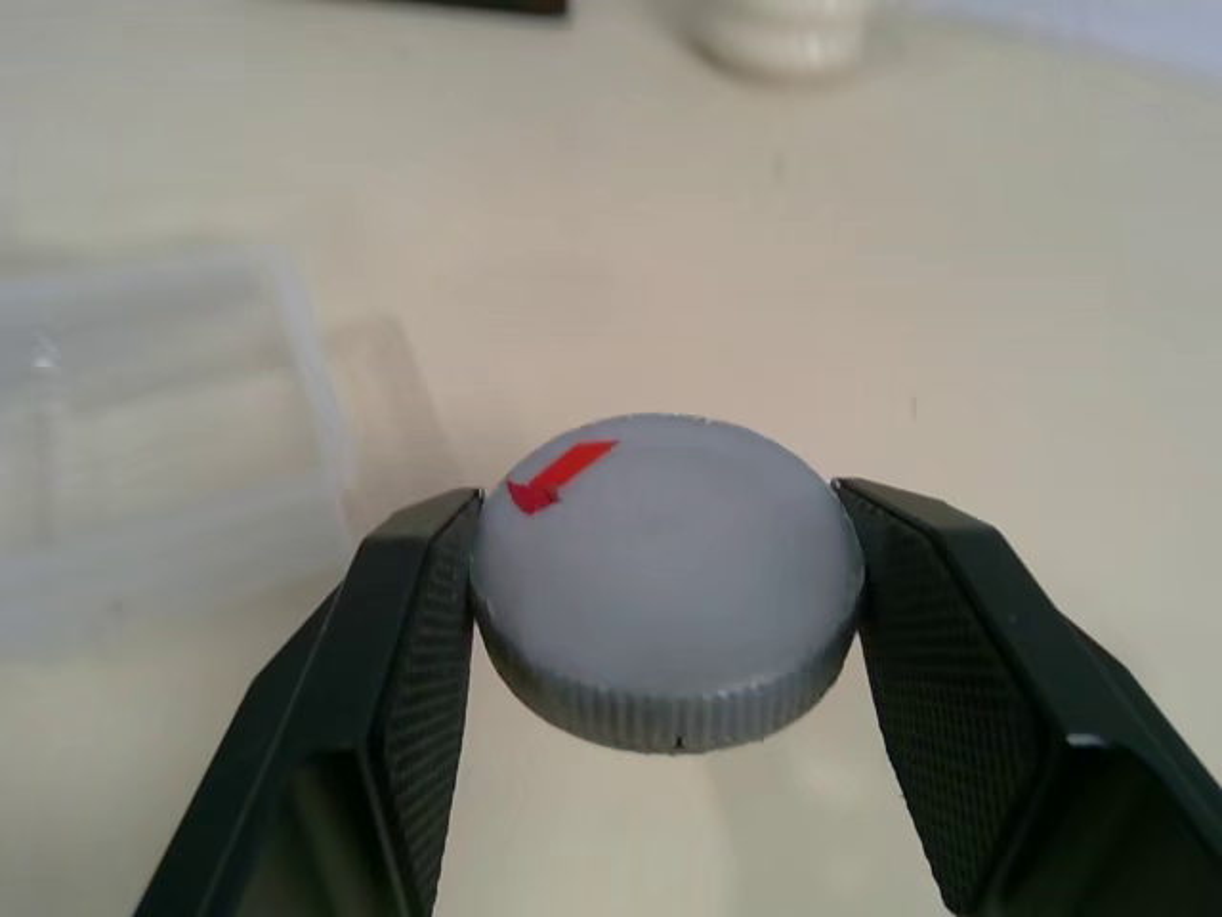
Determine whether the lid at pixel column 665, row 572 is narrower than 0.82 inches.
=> No
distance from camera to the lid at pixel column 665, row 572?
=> Roughly 86 millimetres
